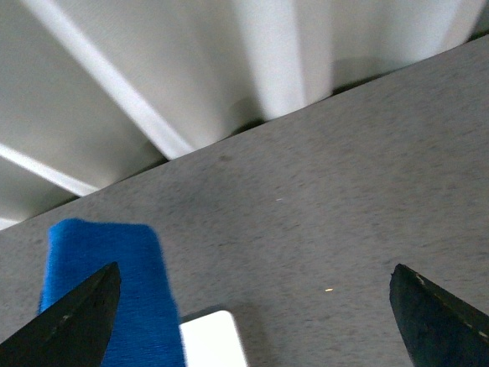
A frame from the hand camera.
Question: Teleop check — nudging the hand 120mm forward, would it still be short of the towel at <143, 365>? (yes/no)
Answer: No.

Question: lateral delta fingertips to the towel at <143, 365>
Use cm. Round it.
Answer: Left by 6cm.

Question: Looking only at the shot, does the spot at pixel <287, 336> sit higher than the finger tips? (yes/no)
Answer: No.

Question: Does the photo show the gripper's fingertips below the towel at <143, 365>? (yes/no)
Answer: No.

